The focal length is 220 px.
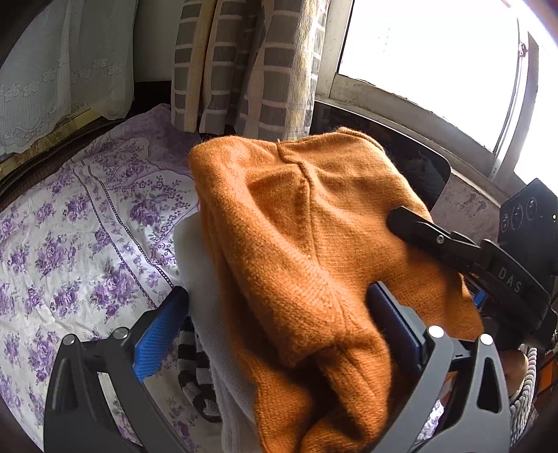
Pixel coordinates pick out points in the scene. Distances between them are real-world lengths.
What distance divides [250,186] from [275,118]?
0.696 feet

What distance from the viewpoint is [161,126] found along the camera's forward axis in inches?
15.32

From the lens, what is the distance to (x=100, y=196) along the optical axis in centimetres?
27.7

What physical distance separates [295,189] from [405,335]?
0.289ft

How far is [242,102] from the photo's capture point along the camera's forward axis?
31.3 cm

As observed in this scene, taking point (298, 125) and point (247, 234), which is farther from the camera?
point (298, 125)

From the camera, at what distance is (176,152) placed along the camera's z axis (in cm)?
38.3

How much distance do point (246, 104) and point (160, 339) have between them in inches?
13.18

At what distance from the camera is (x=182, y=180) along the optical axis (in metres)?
0.344

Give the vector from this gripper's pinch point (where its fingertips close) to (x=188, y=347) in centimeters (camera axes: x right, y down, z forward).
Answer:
(-7.5, 6.8, 2.4)

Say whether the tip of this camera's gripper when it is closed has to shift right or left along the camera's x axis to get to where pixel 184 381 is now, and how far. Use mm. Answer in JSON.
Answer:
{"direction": "left", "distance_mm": 75}

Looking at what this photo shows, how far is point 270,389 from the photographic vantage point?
6.1 centimetres

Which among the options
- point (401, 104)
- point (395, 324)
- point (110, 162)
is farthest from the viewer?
point (401, 104)

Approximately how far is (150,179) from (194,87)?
0.179 meters

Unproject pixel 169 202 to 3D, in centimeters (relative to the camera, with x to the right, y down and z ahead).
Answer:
(-17.4, -4.3, 32.0)

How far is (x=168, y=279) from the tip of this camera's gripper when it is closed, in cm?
16.7

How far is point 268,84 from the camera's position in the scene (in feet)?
0.803

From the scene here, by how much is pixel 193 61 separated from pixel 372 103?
1.324 ft

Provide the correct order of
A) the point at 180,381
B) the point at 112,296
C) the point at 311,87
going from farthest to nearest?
1. the point at 311,87
2. the point at 112,296
3. the point at 180,381

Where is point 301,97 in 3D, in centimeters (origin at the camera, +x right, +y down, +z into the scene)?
(3.6, -18.2, 25.6)

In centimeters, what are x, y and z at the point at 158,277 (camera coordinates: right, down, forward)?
(-14.3, 5.9, 23.0)

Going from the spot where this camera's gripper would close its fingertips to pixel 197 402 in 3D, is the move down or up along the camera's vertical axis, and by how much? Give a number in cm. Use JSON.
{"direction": "down", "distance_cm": 9.9}

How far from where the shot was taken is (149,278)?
0.738 ft

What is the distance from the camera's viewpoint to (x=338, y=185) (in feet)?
0.419

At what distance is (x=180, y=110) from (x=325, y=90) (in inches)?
13.40

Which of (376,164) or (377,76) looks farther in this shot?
(377,76)

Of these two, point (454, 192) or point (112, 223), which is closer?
point (112, 223)
